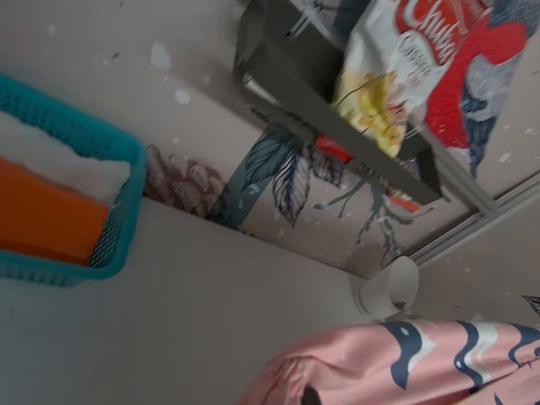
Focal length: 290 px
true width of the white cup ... 0.119 metres.
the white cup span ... 0.188 metres.
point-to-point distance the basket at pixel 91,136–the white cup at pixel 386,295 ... 0.716 metres.
